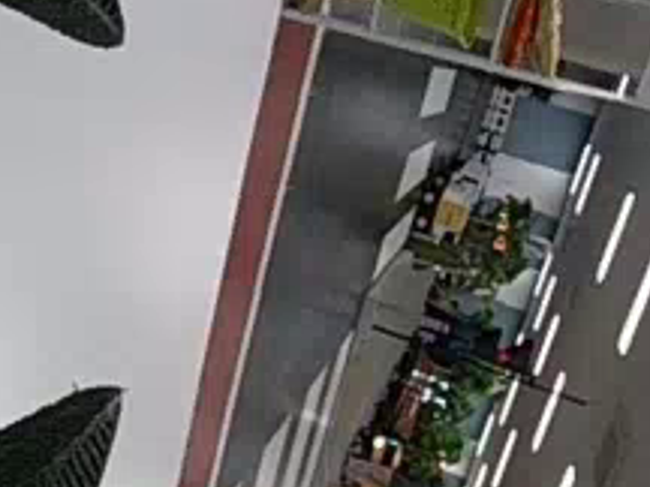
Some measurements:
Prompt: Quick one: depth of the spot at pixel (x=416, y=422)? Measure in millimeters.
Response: 10523 millimeters

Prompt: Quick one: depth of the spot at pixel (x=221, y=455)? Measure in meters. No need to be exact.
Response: 3.85 meters

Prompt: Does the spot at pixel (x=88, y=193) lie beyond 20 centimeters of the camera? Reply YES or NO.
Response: YES

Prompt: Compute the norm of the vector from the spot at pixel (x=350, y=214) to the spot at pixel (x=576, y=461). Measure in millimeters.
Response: 4103 millimeters

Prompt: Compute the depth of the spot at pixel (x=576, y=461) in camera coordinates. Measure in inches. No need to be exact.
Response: 272 inches

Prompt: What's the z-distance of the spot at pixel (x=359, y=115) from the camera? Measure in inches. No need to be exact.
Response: 168 inches

